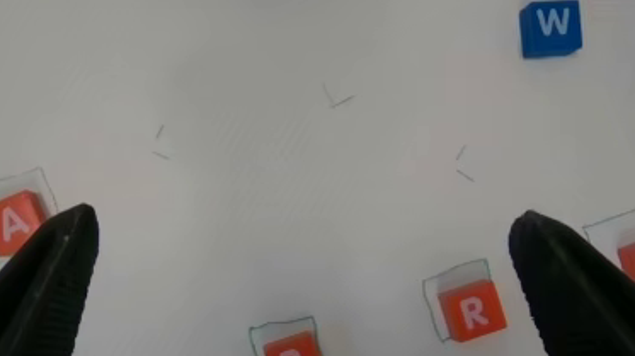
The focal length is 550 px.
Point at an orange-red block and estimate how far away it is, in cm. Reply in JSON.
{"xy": [474, 314], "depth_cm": 31.9}
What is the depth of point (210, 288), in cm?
32.9
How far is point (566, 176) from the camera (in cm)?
33.8
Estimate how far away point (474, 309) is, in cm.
31.9
